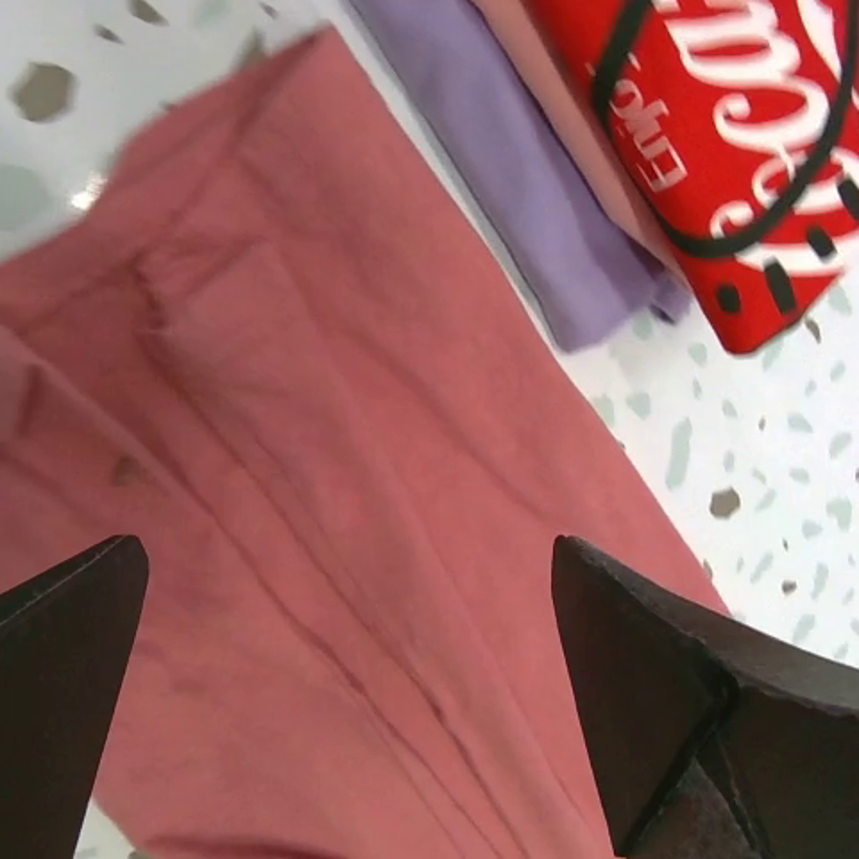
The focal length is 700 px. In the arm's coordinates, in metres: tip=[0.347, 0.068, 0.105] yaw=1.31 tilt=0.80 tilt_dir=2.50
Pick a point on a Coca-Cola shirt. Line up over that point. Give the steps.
Coca-Cola shirt: pixel (775, 126)
Going straight down, the gripper lands at: (254, 477)
Offset right in the picture ~ 0.141 m
Offset up in the picture ~ 0.110 m
Picture right, in the arm's axes = (cos(yaw), sin(yaw)) = (cos(1.31), sin(1.31)) = (0.258, 0.966)
Picture up, in the arm's axes = (-sin(yaw), cos(yaw)) = (-0.966, 0.258)
Move = offset right * picture right + offset up * picture up = 0.141 * (0.258, 0.966) + 0.110 * (-0.966, 0.258) = (-0.070, 0.165) m
Goal = tip + move = (0.347, 0.068) + (-0.070, 0.165) = (0.277, 0.233) m
Length of the move = sqrt((-0.070)**2 + 0.165**2) = 0.179 m
Lined up before the move (within 0.02 m)? 0.179 >= 0.02, so no
